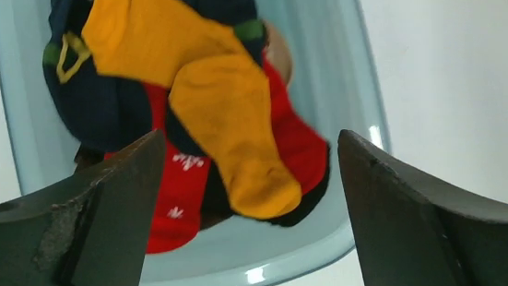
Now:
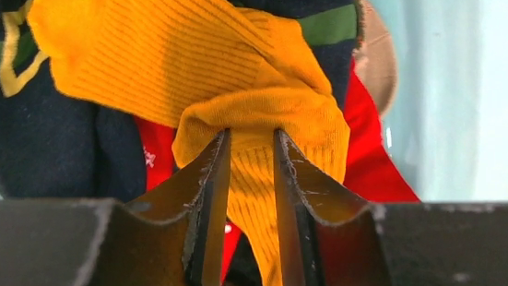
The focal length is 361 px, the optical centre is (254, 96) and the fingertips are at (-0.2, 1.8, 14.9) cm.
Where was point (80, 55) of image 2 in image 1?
[114, 50]
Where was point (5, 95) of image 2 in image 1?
[60, 83]
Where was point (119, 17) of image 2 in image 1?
[138, 27]
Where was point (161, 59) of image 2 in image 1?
[161, 47]
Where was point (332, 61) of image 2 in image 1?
[252, 48]
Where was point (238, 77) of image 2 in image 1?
[203, 53]
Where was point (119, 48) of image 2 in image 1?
[137, 43]
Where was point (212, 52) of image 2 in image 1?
[188, 41]
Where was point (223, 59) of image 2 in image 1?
[194, 45]
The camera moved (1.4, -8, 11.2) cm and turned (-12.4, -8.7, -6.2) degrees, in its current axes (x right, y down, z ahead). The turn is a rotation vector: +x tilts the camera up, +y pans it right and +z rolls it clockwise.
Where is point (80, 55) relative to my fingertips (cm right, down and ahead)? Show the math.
In image 1: (114, 50)
Lens distortion: small
Corrected for the turn = (114, 50) rotated by (12.4, 8.7, 6.2) degrees = (178, -41)
Shift in x = 178 − 80 = 98 px
Pixels from centre = 178 − 254 = -76 px
Depth = (focal length × move right − pixels from centre × move ahead) ÷ shift = (361 × 1.4 − (-76) × 11.2) ÷ 98 = (505.4 − (-851.2)) ÷ 98 = 1356.6 ÷ 98 = 13.8 cm
Right of the camera = (x − centre x) × depth ÷ focal length = (80 − 254) × 13.8 ÷ 361 = -6.7 cm
Down from the camera = (y − centre y) × depth ÷ focal length = (55 − 96) × 13.8 ÷ 361 = -1.6 cm
Offset = (right, down, depth) − fingertips = (-6.7, -1.6, 13.8) − (-0.2, 1.8, 14.9) = (-6.5, -3.4, -1.1) cm
Would closing now pinch that exact spot? no
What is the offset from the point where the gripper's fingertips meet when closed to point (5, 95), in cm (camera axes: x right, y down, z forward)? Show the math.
In image 1: (60, 83)
Lens distortion: small
Corrected for the turn = (60, 83) rotated by (12.4, 8.7, 6.2) degrees = (127, -11)
Shift in x = 127 − 5 = 122 px
Pixels from centre = 127 − 254 = -127 px
Depth = (focal length × move right − pixels from centre × move ahead) ÷ shift = (361 × 1.4 − (-127) × 11.2) ÷ 122 = (505.4 − (-1422.4)) ÷ 122 = 1927.8 ÷ 122 = 15.8 cm
Right of the camera ≈ -11.1 cm
Down from the camera ≈ 0.0 cm
Offset = (right, down, depth) − fingertips = (-11.1, 0.0, 15.8) − (-0.2, 1.8, 14.9) = (-10.9, -1.8, 0.9) cm
Would closing now pinch that exact spot? no
